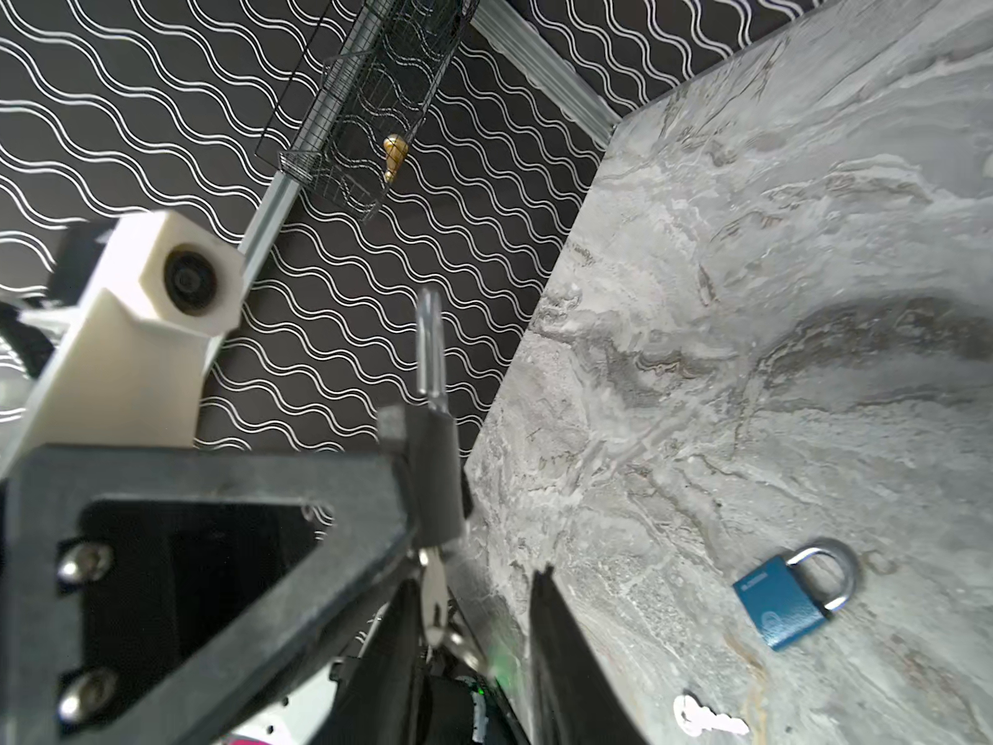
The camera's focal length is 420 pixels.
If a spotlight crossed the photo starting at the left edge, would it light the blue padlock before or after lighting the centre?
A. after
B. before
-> A. after
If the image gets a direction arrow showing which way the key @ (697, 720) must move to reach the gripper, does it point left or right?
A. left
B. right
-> A. left
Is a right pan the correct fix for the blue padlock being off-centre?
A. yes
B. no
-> A. yes
